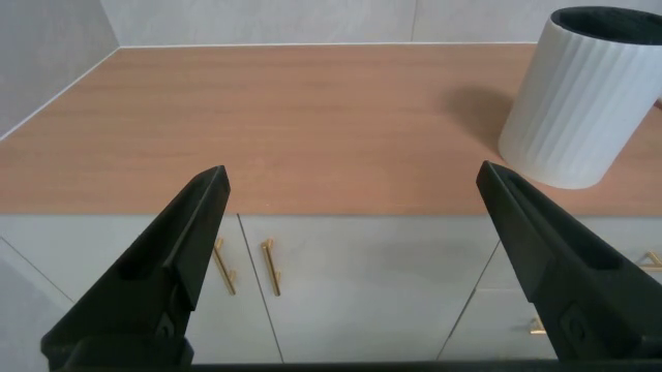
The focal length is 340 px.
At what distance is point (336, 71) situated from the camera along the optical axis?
2.220ft

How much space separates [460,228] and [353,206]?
0.499 ft

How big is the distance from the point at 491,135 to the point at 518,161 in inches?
3.10

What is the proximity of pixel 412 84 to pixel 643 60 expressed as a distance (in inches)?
14.18

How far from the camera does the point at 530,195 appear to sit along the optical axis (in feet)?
0.348

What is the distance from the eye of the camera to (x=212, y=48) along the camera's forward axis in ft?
2.600

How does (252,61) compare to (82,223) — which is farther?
(252,61)

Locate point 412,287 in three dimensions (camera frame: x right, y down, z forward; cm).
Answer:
(14.0, 16.6, 56.7)

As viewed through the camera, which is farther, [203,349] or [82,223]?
[203,349]

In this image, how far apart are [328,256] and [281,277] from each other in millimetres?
96

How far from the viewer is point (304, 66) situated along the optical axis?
0.701 m

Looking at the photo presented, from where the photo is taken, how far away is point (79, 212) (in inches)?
16.32

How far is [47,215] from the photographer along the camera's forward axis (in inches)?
16.35

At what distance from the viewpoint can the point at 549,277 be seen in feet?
0.285

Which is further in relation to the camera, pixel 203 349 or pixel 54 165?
pixel 203 349

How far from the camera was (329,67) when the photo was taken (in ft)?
2.278

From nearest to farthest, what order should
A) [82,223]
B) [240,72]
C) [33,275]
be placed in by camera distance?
[82,223] < [33,275] < [240,72]

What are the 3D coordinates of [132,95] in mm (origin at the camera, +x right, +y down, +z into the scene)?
(-367, -176, 628)

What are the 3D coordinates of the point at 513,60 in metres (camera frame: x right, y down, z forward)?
(0.396, -0.277, 0.715)

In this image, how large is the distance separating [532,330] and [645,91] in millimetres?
567

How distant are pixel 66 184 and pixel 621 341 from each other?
56.7cm

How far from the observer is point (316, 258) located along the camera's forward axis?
1.616 ft

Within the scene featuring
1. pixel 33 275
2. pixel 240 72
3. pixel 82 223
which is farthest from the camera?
pixel 240 72
